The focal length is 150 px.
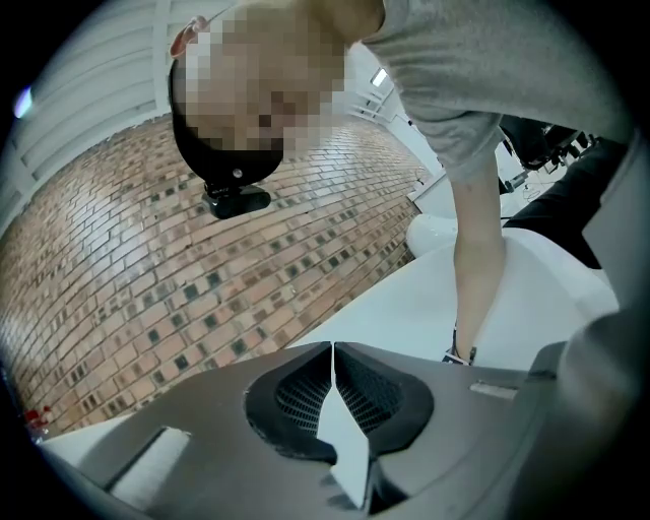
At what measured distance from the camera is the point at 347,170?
1.027 meters

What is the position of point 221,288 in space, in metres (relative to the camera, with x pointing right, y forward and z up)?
(-0.360, 0.464, -0.097)

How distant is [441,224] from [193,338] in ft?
4.074

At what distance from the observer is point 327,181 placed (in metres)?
0.880

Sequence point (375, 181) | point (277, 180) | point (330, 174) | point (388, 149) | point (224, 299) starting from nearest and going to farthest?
point (224, 299), point (277, 180), point (330, 174), point (375, 181), point (388, 149)

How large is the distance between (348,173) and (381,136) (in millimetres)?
1617

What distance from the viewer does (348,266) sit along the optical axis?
713mm

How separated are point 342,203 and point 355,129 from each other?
1.462 metres

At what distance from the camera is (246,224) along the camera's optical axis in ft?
1.891

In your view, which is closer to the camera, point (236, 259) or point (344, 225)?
point (236, 259)

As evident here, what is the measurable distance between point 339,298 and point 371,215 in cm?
57.8

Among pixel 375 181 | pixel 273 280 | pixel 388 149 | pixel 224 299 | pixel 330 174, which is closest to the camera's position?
pixel 224 299

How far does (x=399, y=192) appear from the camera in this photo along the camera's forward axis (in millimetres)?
1258

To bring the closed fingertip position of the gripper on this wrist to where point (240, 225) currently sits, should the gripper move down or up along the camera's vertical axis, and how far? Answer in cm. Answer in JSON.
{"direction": "up", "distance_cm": 19.4}

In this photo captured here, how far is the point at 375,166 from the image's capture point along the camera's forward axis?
1.263m

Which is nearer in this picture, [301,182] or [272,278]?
[272,278]

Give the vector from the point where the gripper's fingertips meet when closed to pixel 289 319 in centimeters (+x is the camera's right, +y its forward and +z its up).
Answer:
(-14.0, 41.8, -16.0)

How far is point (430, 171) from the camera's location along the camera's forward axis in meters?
2.308

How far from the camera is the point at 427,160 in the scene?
2241 millimetres

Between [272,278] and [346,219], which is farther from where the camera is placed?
[346,219]

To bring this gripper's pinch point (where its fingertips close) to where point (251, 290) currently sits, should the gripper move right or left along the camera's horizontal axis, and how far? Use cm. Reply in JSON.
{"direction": "left", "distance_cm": 27.3}

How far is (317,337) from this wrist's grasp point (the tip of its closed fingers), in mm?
451

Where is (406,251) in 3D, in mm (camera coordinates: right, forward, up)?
(537, 957, 63)

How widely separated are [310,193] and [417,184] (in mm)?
1235

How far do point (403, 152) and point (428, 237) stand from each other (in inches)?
82.36

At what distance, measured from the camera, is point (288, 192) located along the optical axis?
0.726m

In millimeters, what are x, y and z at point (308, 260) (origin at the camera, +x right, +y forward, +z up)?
(-76, 638, 1)
